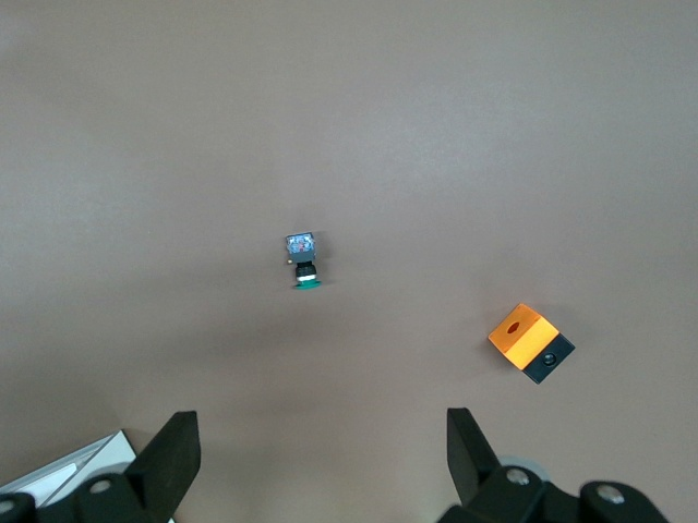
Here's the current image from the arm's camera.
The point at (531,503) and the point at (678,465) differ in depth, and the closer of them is the point at (531,503).
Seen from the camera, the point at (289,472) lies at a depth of 67 cm.
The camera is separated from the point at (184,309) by 63 cm.
